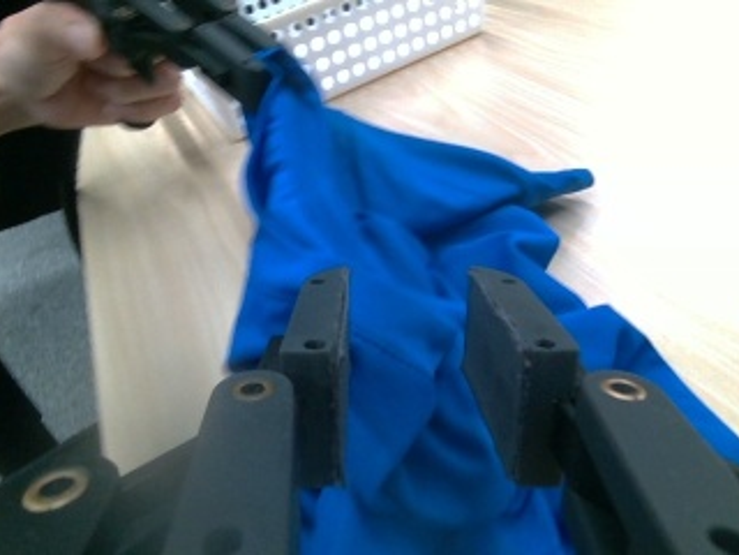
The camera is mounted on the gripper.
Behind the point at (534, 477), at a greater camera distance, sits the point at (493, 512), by 5.5 cm.
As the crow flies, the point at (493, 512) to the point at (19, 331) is 155.9 cm.
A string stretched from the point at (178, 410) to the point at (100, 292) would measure 11.0 cm.
